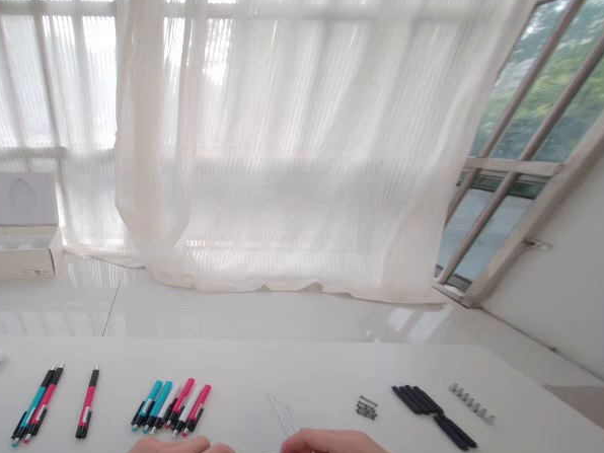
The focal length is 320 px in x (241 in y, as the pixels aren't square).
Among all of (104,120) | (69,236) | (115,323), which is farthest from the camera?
(115,323)

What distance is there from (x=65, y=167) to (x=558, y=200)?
1.159 meters

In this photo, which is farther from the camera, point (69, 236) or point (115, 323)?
point (115, 323)

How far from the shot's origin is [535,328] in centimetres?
92.9

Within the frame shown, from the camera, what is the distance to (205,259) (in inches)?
35.46

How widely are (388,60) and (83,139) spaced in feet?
2.607

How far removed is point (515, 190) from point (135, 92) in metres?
0.924

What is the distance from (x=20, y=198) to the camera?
74.7 cm

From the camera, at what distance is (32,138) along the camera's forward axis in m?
0.728

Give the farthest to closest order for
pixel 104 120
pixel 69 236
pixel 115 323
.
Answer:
pixel 115 323 → pixel 69 236 → pixel 104 120

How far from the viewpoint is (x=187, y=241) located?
38.14 inches

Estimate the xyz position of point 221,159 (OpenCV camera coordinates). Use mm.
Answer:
(-206, -241, 872)

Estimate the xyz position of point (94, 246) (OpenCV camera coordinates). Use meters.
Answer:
(-0.655, 0.074, 0.897)

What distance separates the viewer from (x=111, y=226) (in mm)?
903

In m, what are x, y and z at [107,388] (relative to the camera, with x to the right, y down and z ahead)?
(-0.247, 0.296, 0.346)

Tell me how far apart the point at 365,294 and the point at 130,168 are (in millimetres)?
799

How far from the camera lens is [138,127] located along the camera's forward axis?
0.750 metres

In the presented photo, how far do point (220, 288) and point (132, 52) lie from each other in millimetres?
782

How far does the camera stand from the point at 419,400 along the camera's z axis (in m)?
0.511

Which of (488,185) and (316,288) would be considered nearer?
(316,288)

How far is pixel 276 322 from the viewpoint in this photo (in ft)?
3.985

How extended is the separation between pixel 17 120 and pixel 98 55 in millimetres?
311
